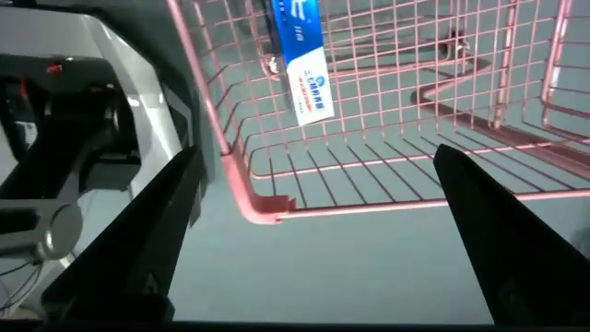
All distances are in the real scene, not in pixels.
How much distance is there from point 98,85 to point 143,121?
5.31 inches

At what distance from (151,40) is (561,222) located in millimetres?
1815

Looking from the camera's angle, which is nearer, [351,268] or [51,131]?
[51,131]

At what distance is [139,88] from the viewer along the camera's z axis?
72.4cm

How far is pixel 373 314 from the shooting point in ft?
4.99

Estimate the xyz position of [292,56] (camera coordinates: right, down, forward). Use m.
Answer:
(0.002, -0.102, 0.278)

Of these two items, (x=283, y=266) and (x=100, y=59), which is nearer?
(x=100, y=59)

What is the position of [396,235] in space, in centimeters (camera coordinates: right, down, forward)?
(43.9, 28.2, 123.9)

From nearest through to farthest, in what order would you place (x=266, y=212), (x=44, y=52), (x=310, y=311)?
(x=266, y=212), (x=44, y=52), (x=310, y=311)

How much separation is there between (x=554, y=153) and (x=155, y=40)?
94.6cm

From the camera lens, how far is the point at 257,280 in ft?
4.37

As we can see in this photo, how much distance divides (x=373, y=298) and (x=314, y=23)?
1450mm

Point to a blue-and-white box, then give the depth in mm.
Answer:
(301, 55), 279 mm

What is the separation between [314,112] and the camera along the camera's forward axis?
0.31 meters

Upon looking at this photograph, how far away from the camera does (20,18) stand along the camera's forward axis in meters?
0.65

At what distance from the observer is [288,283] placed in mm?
1357

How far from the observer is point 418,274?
1377mm

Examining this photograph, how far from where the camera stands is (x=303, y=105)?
0.30 m
